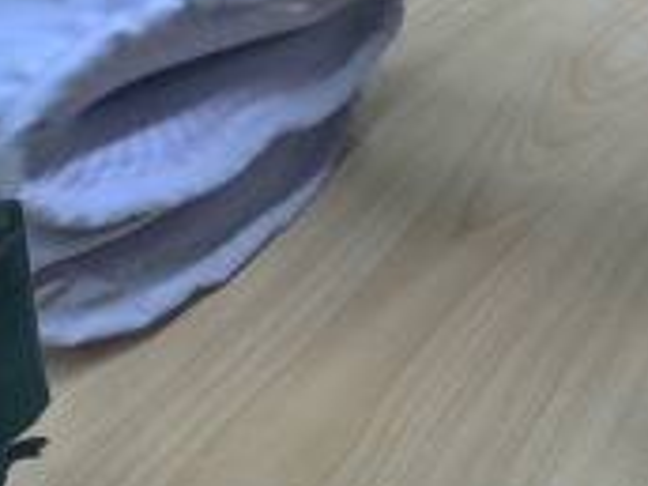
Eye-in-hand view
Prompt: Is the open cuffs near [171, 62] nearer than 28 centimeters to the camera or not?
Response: yep

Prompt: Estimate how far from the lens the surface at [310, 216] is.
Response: Looks like 21 centimeters.

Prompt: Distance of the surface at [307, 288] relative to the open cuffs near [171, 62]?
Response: About 6 centimeters.

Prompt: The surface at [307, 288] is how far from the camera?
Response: It's 19 centimeters away.

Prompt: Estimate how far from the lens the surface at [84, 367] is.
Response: 17 centimeters.

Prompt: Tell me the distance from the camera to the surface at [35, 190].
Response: Somewhere near 15 centimeters.

